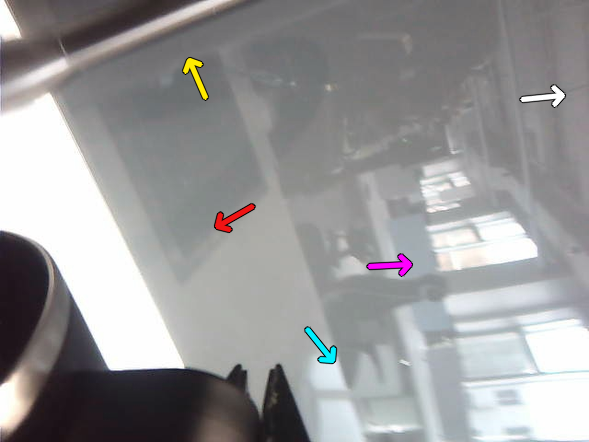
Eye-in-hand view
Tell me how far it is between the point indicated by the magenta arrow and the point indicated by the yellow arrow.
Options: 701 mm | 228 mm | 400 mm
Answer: 228 mm
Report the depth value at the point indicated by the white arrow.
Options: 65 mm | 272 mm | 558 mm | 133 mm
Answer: 272 mm
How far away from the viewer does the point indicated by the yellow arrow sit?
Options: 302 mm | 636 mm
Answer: 302 mm
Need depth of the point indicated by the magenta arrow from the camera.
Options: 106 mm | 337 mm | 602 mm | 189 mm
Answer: 337 mm
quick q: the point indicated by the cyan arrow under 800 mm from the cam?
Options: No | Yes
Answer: Yes
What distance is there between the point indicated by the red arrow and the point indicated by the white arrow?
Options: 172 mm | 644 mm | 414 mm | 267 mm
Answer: 267 mm
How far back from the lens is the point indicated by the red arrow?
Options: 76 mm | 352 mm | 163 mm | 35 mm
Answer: 352 mm
